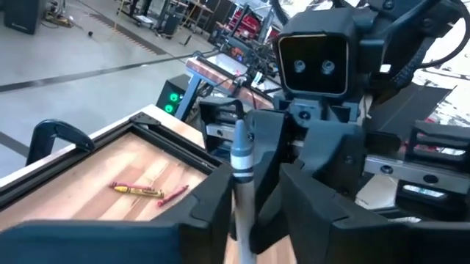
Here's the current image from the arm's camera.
Question: Where should a text box go to avoid covering the red crayon at pixel (162, 202), left or right?
Answer: Right

Question: Mirror this picture across its horizontal midline: is the red crayon at pixel (162, 202) now left or right of centre?
Answer: Left

Question: Moving the grey-blue crayon at pixel (242, 145) only sideways to close the gap with the pink-red crayon at pixel (113, 184), does it go right or left?
Answer: Left

Question: Would a robot be mistaken if it reported that the pink-red crayon at pixel (113, 184) appears left of the grey-blue crayon at pixel (242, 145) in the camera image?
Answer: No

Question: To stretch a string straight from the camera to one object, which needs the longer string, the grey-blue crayon at pixel (242, 145) or the pink-red crayon at pixel (113, 184)?
Answer: The pink-red crayon

Question: Would it be a mistake to say the grey-blue crayon at pixel (242, 145) is farther from the camera than the red crayon at pixel (162, 202)?
Answer: Yes

